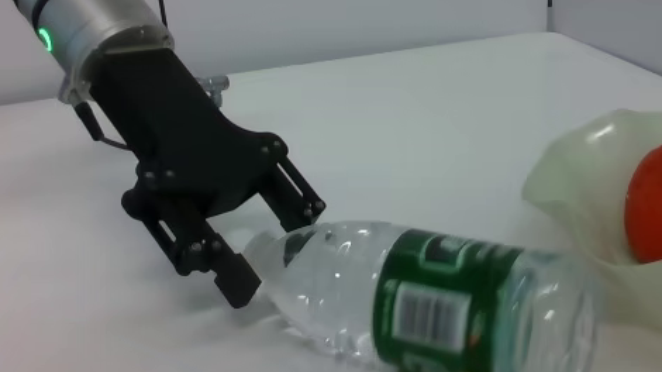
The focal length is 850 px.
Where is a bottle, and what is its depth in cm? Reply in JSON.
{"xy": [440, 307], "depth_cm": 34.5}
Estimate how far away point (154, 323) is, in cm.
42.5
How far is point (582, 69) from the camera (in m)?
0.79
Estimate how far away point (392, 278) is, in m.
0.36
